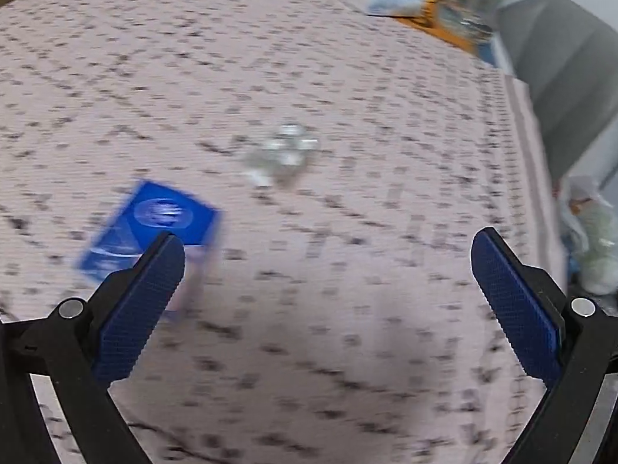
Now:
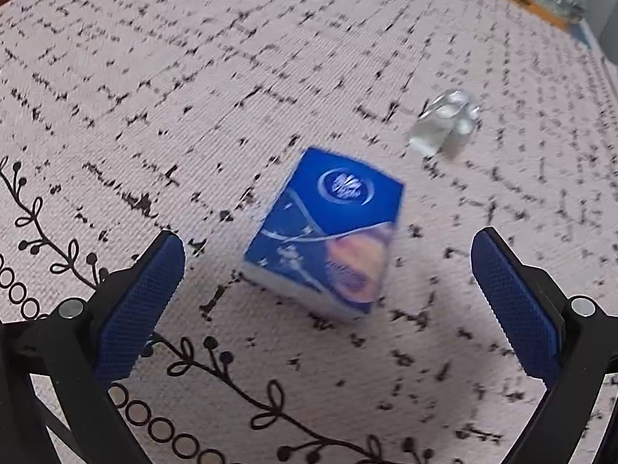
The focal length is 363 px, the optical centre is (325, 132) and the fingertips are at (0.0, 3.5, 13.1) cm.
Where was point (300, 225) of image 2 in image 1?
[125, 244]
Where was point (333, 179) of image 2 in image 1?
[157, 207]
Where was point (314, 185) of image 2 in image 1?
[140, 212]
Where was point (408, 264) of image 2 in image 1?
[222, 283]
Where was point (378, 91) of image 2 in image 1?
[229, 126]
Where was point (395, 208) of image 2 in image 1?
[202, 234]
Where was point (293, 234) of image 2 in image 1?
[118, 251]
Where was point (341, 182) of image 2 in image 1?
[164, 209]
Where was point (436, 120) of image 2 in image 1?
[260, 153]
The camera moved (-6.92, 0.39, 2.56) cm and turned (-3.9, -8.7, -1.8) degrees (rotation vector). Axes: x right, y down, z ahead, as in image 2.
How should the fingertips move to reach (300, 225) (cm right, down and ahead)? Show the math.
In image 1: (125, 244)
Lens distortion: too large to triangulate
Estimated depth ≈ 14.5 cm
Right of the camera = (x - centre x) × depth / focal length = (300 - 325) × 14.5 / 363 = -1.0 cm
Down from the camera = (y - centre y) × depth / focal length = (225 - 132) × 14.5 / 363 = 3.7 cm
Offset = (right, down, depth) - fingertips = (-1.0, 3.7, 14.5) - (0.0, 3.5, 13.1) = (-1.0, 0.2, 1.4) cm
Between the fingers? maybe
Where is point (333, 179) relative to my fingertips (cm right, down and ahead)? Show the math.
In image 1: (157, 207)
Lens distortion: too large to triangulate
Estimated depth ≈ 16.6 cm
Right of the camera = (x - centre x) × depth / focal length = (333 - 325) × 16.6 / 363 = 0.4 cm
Down from the camera = (y - centre y) × depth / focal length = (179 - 132) × 16.6 / 363 = 2.1 cm
Offset = (right, down, depth) - fingertips = (0.4, 2.1, 16.6) - (0.0, 3.5, 13.1) = (0.4, -1.4, 3.5) cm
Between the fingers? no
